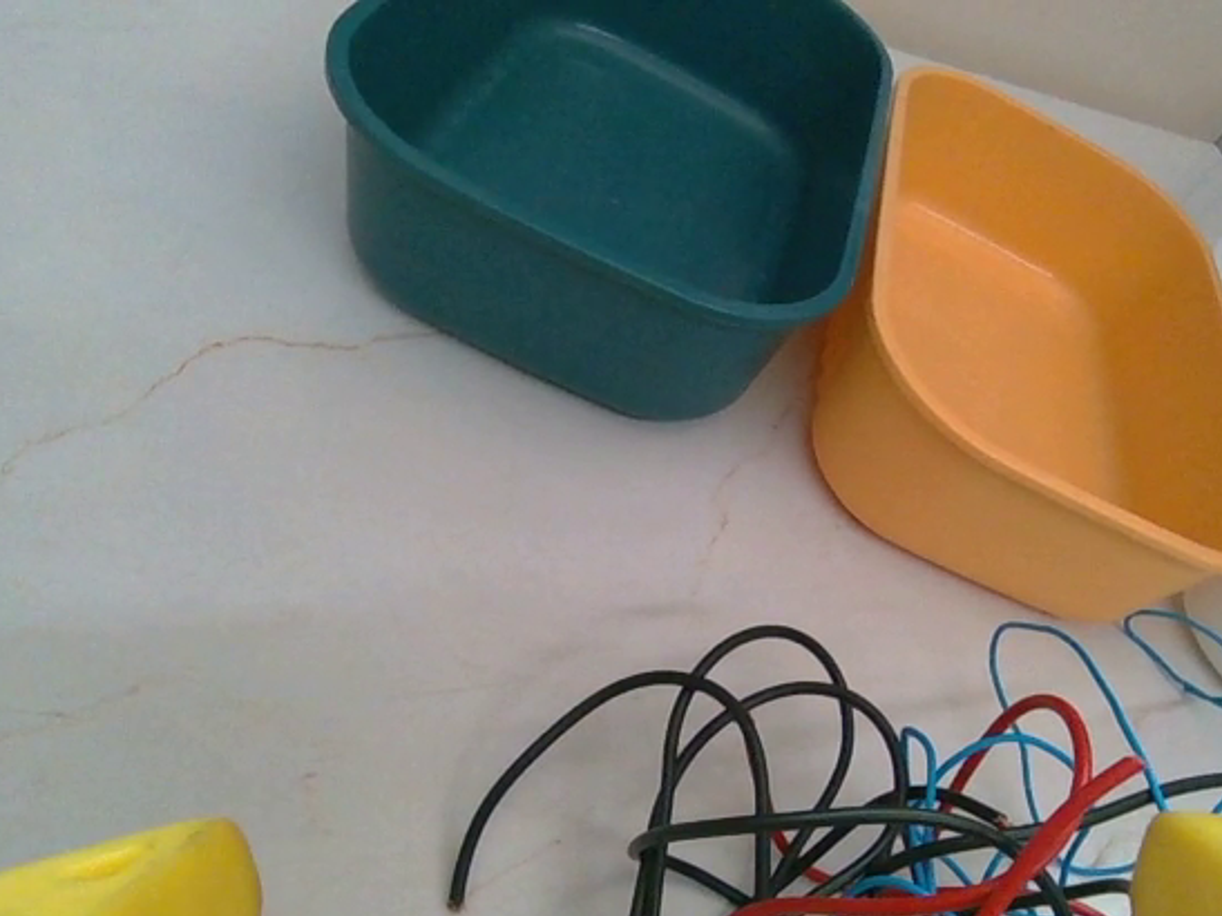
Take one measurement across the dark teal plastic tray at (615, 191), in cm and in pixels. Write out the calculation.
Actual span ~ 16.4 cm
Opposite edges: (349, 210), (870, 210)
Span in the image = 870 - 349 = 521 px
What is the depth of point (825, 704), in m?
0.259
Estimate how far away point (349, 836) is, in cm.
19.3
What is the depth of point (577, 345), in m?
0.260
